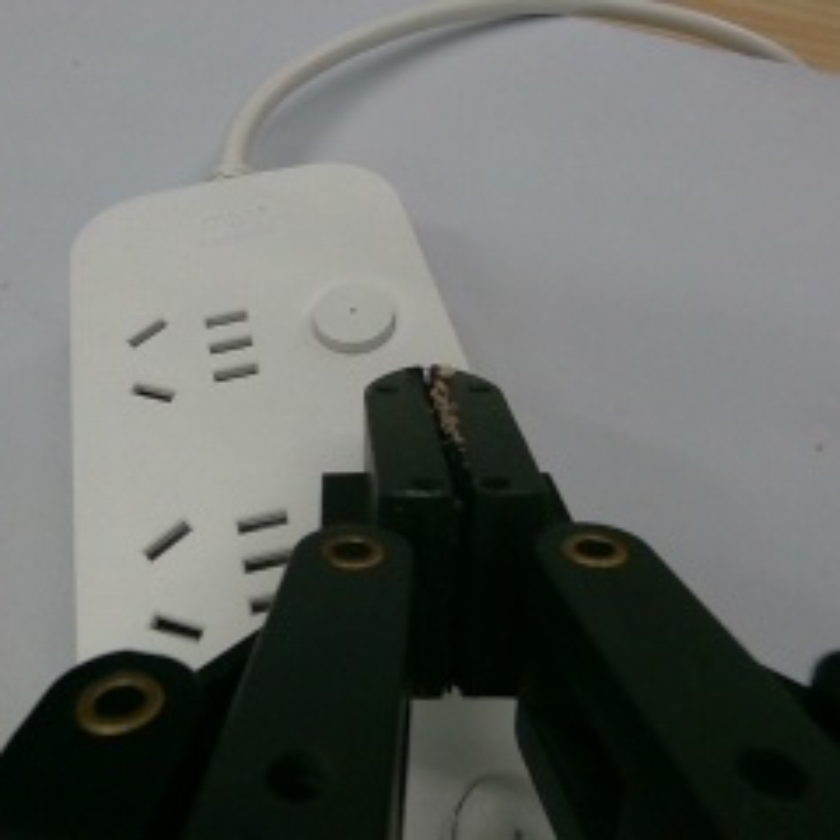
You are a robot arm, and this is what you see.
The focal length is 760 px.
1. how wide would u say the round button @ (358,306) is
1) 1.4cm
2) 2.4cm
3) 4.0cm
1
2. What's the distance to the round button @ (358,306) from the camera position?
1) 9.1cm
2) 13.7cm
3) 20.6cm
2
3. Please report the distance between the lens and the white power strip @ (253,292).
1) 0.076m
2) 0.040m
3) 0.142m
3
